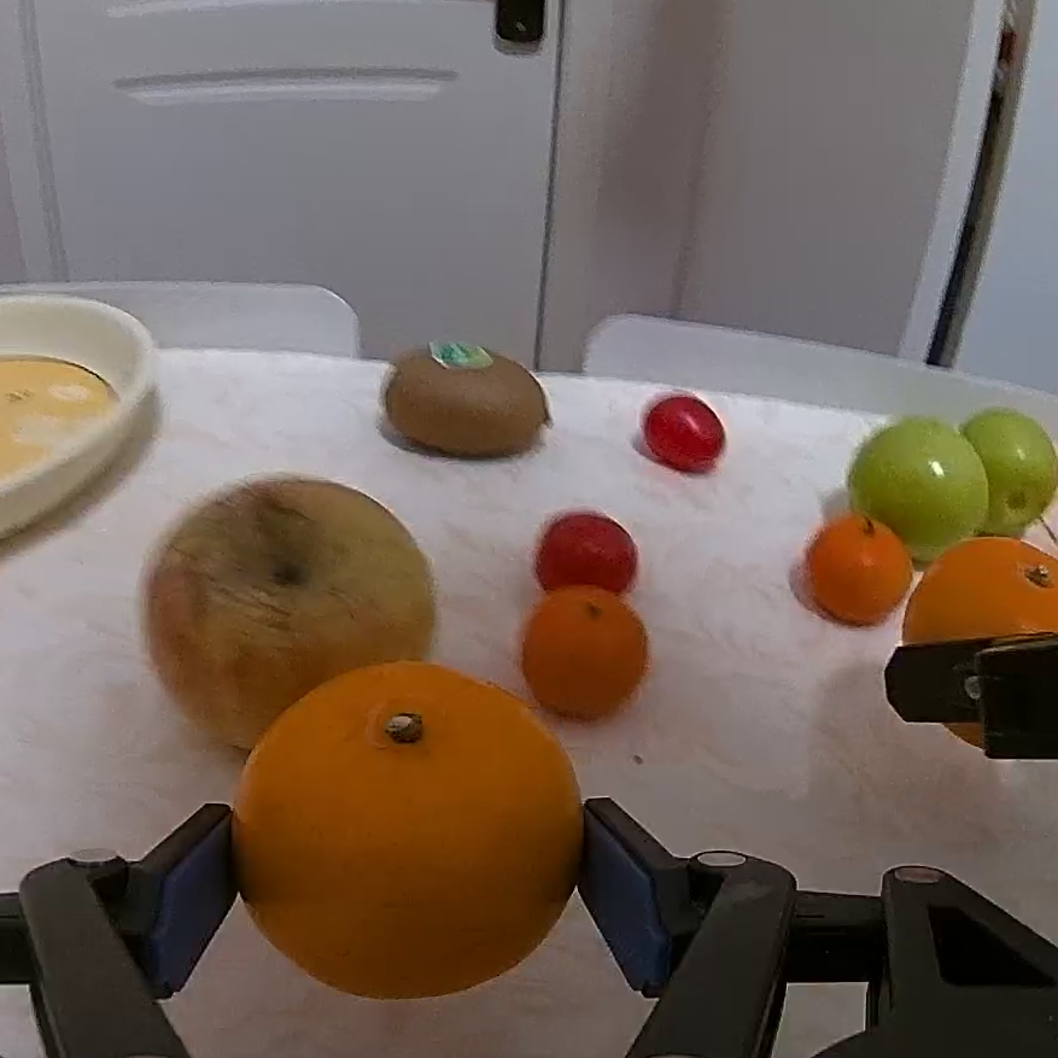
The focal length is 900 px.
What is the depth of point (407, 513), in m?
0.31
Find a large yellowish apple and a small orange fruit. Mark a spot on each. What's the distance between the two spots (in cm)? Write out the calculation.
Large yellowish apple: at (285, 583), depth ~ 20.0 cm
Small orange fruit: at (586, 648), depth ~ 22.8 cm
Difference across the image ~ 7.5 cm
Depth difference = 22.8 - 20.0 = 2.8 cm
Distance = sqrt(difference across the image**2 + depth difference**2) = sqrt(7.5**2 + 2.8**2) = 8.0 cm
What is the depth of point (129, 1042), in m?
0.07
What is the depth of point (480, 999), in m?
0.18
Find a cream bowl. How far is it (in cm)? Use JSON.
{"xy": [83, 333], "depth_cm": 37.9}
